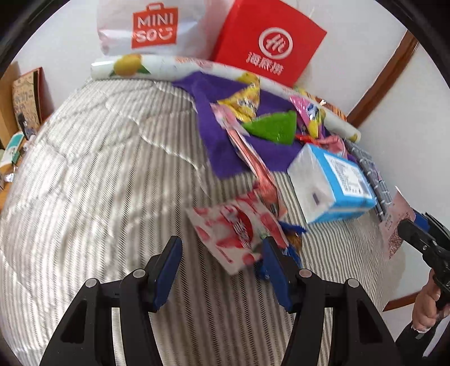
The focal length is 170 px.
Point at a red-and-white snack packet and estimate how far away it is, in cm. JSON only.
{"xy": [232, 229], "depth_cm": 14.2}
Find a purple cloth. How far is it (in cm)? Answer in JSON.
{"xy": [207, 89], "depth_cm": 22.9}
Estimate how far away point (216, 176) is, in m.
0.189
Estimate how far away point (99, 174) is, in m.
0.141
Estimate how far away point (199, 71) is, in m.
0.260
